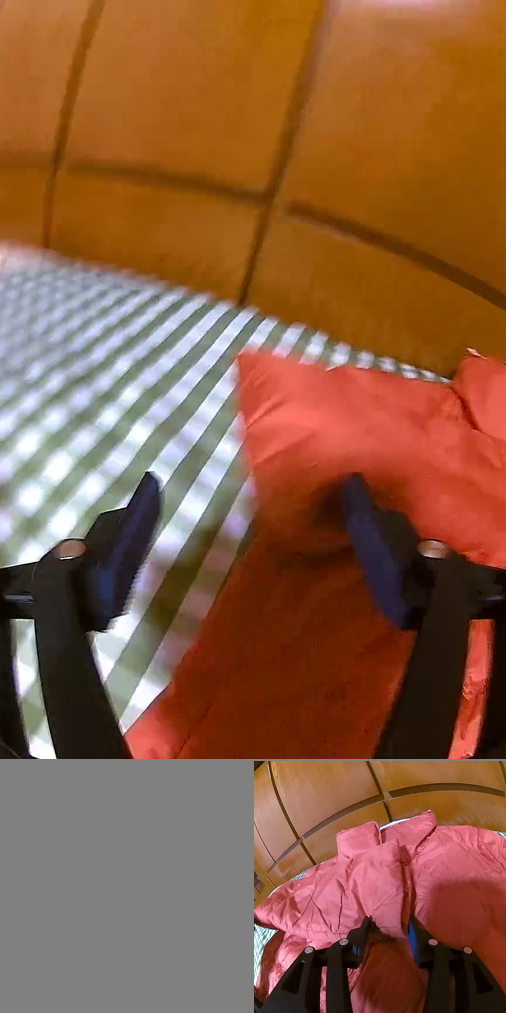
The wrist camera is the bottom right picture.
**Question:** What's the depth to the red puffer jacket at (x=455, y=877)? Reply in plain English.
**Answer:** Roughly 12.1 centimeters from the viewpoint.

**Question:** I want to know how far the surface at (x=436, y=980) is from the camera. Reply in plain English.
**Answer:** Close to 4.0 centimeters.

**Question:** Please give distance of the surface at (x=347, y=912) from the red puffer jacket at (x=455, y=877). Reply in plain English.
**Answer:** ~13.5 centimeters

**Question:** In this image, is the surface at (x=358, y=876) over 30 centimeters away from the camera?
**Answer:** No.

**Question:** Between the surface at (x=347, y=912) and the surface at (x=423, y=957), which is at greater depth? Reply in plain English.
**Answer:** That's the surface at (x=347, y=912).

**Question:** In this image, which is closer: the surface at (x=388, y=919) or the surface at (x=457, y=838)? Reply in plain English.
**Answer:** The surface at (x=388, y=919) is the nearer one.

